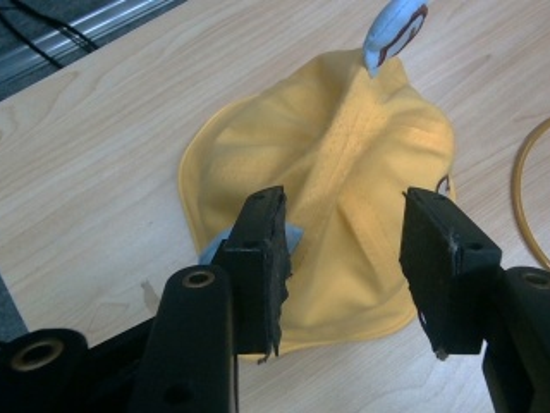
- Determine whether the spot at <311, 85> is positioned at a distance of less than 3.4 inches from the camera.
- no
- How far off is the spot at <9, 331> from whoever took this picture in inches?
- 35.1 inches
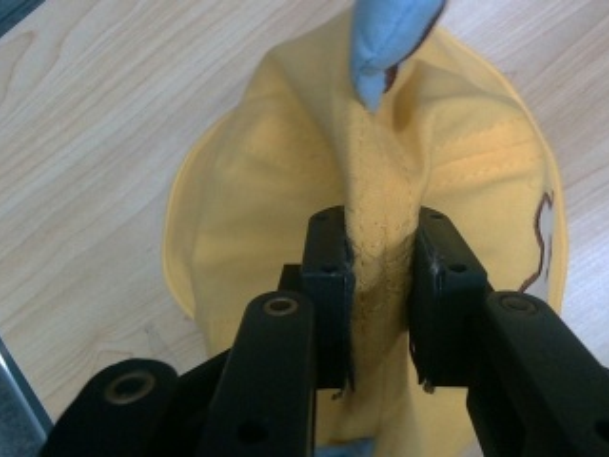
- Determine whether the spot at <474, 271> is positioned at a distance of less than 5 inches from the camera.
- yes
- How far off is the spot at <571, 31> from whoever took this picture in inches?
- 7.8 inches
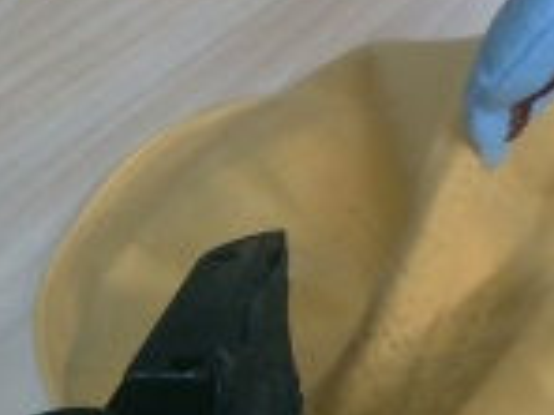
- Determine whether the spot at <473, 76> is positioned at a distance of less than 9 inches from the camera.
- yes
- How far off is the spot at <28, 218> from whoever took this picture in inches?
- 10.8 inches
